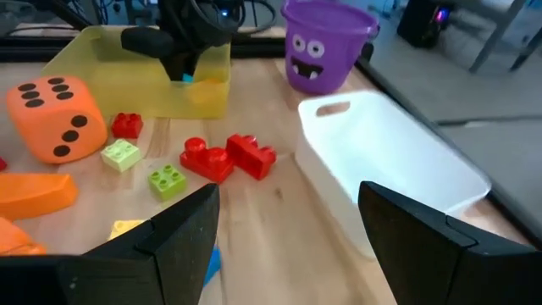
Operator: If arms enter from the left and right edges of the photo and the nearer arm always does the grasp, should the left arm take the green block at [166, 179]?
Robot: yes
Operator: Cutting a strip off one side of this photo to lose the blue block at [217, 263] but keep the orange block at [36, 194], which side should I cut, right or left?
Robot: right
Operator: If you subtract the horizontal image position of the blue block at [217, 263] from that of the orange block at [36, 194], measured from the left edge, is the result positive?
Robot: no
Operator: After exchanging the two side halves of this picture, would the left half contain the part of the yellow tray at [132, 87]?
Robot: no
